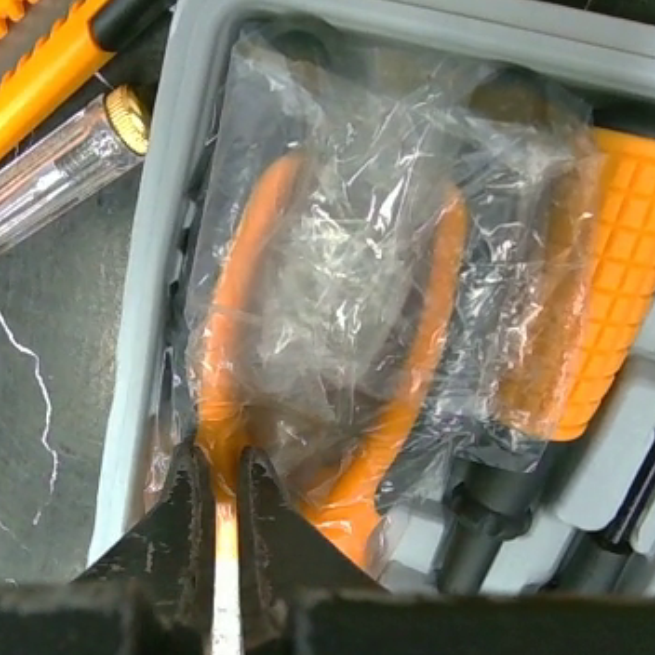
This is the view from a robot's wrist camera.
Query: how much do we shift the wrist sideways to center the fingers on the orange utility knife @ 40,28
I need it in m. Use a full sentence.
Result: Compared with the fingertips, the orange utility knife @ 40,28 sits off to the side by 0.035 m to the left.
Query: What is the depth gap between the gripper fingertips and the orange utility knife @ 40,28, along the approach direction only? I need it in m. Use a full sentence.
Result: The forward distance from the fingertips along the gripper's axis to the orange utility knife @ 40,28 is 0.055 m.
